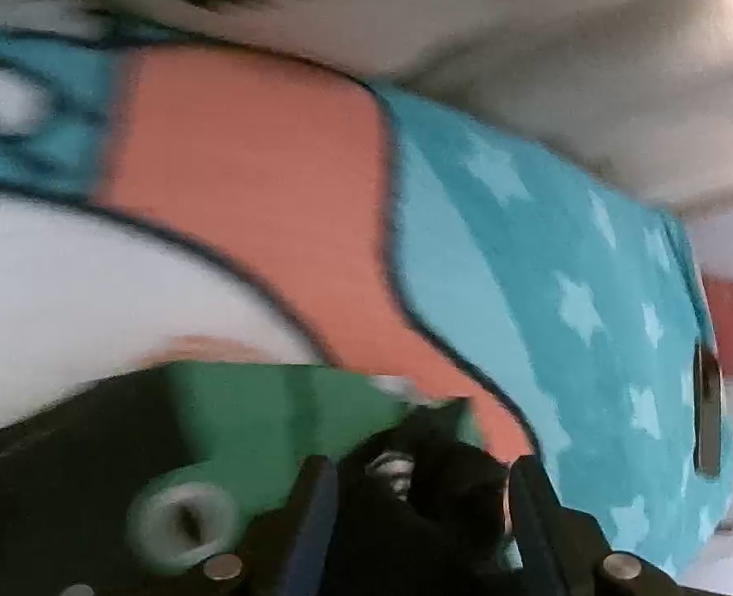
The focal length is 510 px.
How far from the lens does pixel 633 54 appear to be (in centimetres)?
26.2

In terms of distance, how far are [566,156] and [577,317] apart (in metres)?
0.162

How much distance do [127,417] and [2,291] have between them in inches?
2.25

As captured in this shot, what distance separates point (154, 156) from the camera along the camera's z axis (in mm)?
168

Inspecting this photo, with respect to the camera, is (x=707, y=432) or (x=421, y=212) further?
(x=707, y=432)

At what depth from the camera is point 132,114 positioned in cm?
16.5

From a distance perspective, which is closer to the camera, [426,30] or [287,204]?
[426,30]

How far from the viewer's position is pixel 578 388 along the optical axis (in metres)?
0.306

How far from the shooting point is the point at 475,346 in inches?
9.93

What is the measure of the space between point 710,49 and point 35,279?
36.7cm

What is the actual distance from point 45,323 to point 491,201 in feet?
0.777

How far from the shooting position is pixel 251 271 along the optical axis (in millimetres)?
184

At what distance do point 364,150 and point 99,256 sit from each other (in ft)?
0.425

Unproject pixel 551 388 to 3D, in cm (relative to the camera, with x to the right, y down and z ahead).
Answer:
(11.0, 5.3, 28.8)

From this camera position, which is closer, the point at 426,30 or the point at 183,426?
the point at 183,426

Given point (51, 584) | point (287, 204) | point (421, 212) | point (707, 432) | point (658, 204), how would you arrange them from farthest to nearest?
point (658, 204) > point (707, 432) > point (421, 212) > point (287, 204) > point (51, 584)

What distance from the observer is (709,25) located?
0.222 meters

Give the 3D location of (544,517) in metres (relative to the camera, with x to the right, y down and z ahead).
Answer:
(0.034, 0.042, 0.087)

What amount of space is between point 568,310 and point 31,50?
0.328 m

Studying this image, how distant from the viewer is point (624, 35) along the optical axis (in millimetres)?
246

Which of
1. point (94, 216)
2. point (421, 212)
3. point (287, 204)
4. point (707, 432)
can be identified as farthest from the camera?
point (707, 432)

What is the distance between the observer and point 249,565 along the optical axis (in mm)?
78

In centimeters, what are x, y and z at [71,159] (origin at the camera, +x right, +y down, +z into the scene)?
(-10.0, -4.8, 14.8)
